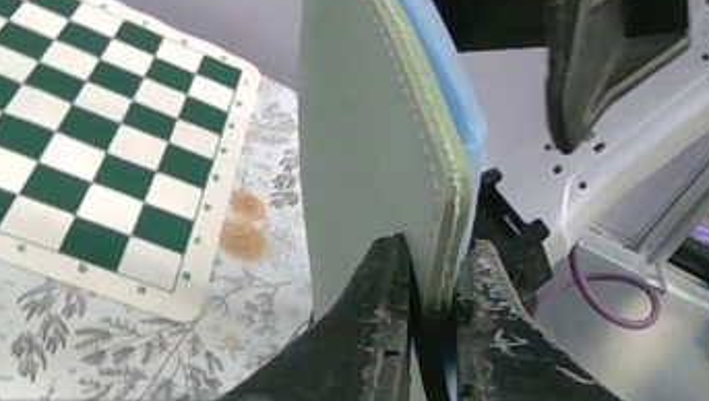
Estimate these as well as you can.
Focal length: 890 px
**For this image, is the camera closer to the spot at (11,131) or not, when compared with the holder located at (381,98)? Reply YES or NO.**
NO.

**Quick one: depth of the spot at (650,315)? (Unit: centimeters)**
82.8 cm, roughly.

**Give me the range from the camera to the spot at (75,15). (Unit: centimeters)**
It's about 76.5 cm away.

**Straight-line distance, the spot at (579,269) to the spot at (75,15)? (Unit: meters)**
Roughly 0.503 m in a straight line.

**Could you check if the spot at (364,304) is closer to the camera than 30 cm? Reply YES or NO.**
YES.

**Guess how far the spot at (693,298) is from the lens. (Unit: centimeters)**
I'd say 89.2 cm.

